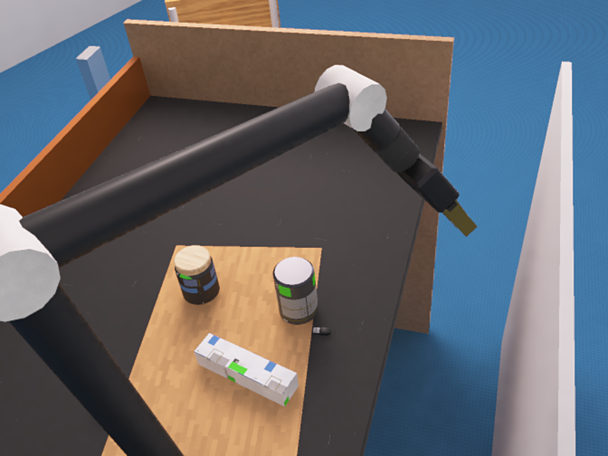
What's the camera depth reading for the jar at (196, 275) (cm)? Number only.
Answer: 116.3
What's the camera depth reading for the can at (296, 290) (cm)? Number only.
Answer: 109.6
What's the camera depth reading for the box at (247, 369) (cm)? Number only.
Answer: 105.5
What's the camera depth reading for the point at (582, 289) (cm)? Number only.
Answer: 227.4
